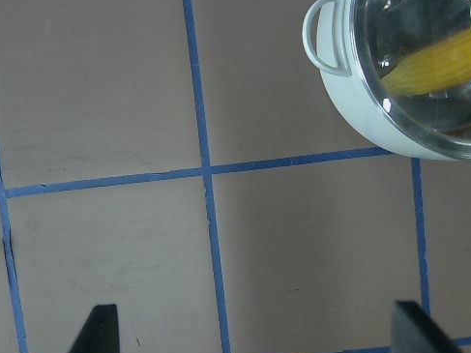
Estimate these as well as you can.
- remaining gripper advance to the corn: 270 mm.
- the corn in-plane fingertip correction: Right 207 mm; up 113 mm.
